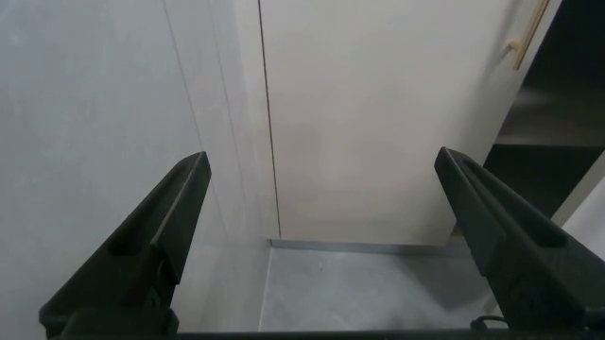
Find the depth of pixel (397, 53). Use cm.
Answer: 44.9 centimetres
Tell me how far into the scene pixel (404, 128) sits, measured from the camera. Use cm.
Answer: 53.7 centimetres
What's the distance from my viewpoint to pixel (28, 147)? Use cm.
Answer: 13.0 centimetres
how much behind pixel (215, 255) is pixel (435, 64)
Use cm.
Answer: 8.3 centimetres
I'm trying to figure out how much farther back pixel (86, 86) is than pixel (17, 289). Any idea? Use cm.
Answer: 3.3 centimetres
